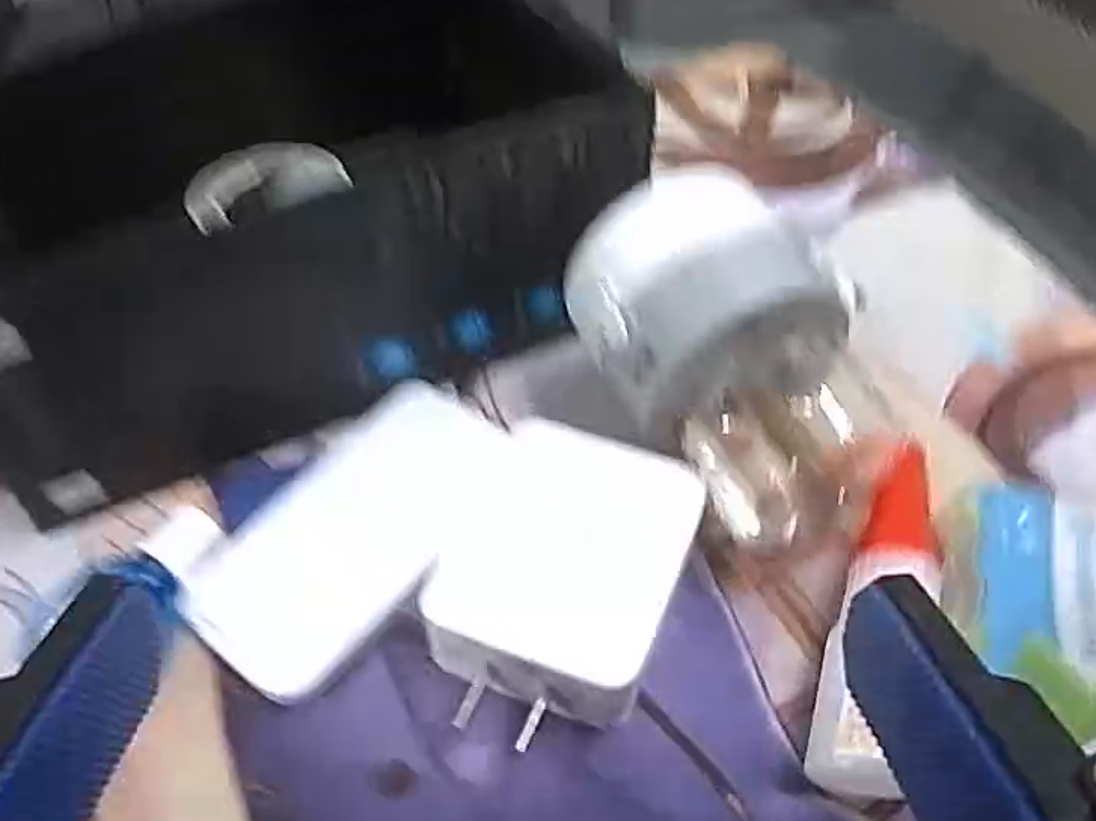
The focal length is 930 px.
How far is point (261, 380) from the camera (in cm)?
21.0
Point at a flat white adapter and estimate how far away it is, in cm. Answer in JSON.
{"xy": [332, 576], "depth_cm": 19.3}
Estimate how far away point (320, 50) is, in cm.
28.4
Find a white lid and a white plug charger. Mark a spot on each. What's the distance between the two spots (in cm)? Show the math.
White lid: at (724, 320), depth ≈ 18.4 cm
White plug charger: at (566, 576), depth ≈ 17.5 cm
Difference across the image ≈ 5.9 cm
Depth difference = 18.4 − 17.5 = 0.9 cm
Straight-line distance = √(difference across the image² + depth difference²) = √(5.9² + 0.9²) = 6.0 cm
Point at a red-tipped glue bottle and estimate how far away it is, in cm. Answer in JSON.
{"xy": [894, 520], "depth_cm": 18.6}
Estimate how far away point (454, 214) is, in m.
0.205
